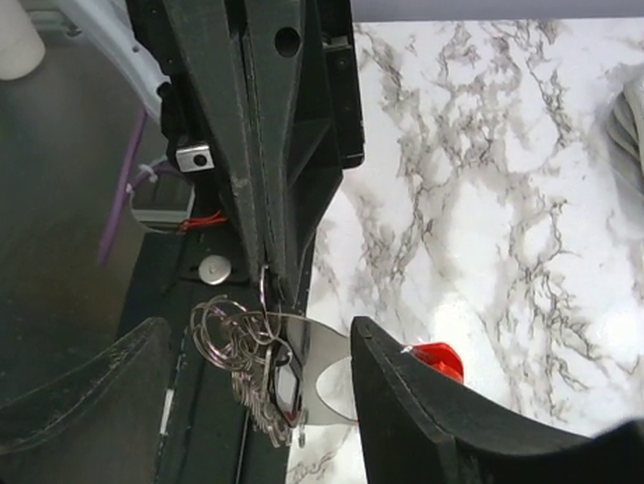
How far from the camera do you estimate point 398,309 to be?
1.516 feet

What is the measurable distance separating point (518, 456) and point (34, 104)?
0.70 metres

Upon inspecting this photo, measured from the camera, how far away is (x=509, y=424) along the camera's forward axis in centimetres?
7.7

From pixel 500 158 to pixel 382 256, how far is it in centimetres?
15.6

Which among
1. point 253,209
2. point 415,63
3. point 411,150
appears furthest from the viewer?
point 415,63

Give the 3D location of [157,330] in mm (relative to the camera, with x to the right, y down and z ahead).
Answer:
(-39, 21, 128)

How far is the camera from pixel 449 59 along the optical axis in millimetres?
611

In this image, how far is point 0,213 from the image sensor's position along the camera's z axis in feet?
1.78

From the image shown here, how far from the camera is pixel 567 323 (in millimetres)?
448

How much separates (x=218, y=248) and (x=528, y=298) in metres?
0.27

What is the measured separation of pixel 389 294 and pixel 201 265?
0.17 metres

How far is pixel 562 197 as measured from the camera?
0.51 m

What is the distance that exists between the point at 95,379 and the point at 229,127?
0.10 metres

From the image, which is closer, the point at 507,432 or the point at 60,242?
the point at 507,432

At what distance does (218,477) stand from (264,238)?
0.30 metres

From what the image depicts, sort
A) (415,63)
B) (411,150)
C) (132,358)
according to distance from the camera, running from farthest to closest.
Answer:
1. (415,63)
2. (411,150)
3. (132,358)

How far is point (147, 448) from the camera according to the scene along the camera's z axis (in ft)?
0.38

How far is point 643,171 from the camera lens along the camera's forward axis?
0.47m

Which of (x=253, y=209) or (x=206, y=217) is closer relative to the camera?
(x=253, y=209)

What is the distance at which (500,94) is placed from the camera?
578 mm

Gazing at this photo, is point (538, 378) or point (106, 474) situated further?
point (538, 378)

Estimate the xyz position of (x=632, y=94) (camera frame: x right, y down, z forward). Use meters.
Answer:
(0.265, -0.126, 0.491)

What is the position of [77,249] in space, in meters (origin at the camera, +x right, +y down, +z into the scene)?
(-0.236, 0.007, 0.513)
